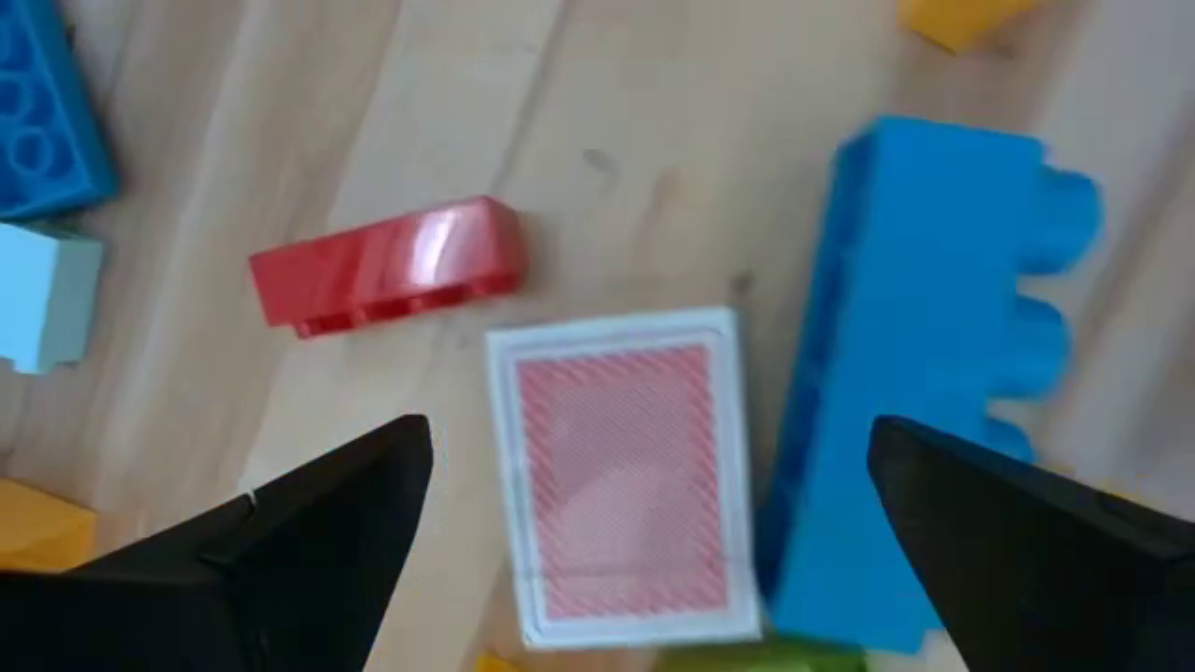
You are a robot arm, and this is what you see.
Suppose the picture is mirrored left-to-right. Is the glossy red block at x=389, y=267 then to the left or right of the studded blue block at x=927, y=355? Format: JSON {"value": "right"}
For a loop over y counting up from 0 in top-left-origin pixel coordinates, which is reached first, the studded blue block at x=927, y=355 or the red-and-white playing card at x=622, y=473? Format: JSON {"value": "the studded blue block"}
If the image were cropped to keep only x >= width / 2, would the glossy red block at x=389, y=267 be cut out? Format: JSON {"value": "yes"}
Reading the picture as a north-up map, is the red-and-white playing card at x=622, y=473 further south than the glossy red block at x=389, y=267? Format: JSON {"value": "yes"}
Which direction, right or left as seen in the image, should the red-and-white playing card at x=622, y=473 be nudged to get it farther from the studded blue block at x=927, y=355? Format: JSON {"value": "left"}
